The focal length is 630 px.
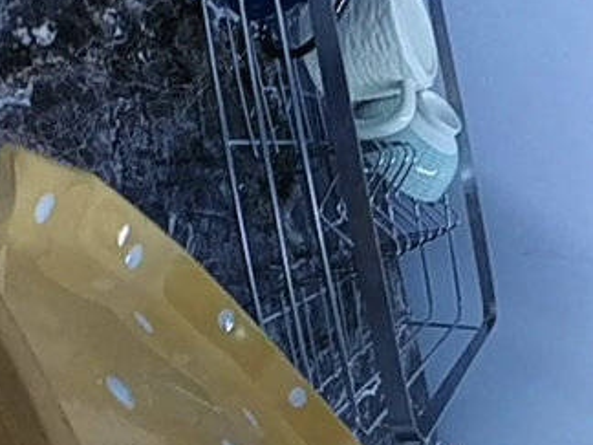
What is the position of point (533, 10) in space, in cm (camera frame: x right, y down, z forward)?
(26.5, -25.1, 66.3)

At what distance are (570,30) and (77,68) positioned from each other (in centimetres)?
56.2

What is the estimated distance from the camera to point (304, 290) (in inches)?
19.06

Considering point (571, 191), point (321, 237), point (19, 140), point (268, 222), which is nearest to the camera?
point (19, 140)

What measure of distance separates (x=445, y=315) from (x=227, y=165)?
44.8cm

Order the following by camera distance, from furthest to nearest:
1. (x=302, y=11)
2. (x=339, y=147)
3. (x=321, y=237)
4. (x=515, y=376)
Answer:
1. (x=515, y=376)
2. (x=321, y=237)
3. (x=302, y=11)
4. (x=339, y=147)

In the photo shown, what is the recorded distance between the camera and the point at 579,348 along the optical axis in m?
0.715

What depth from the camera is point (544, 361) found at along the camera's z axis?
0.737 m

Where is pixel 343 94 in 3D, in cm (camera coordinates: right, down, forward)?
(2.3, -6.5, 31.6)

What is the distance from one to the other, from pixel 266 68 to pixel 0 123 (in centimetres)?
26.2

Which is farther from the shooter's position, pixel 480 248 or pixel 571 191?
pixel 571 191

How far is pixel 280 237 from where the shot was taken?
17.79 inches

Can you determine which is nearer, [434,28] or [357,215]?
[357,215]

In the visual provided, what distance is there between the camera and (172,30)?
381 mm

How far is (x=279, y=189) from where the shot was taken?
1.557 ft

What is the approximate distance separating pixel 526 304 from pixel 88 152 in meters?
0.596

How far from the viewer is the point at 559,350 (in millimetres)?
726

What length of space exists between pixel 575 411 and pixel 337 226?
438mm

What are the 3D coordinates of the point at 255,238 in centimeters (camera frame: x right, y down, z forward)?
(-2.8, 1.1, 43.4)

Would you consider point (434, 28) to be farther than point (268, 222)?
Yes

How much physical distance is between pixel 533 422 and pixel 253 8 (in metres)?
0.641

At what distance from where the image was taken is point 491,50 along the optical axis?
0.694 meters

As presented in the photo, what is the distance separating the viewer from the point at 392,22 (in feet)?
1.441
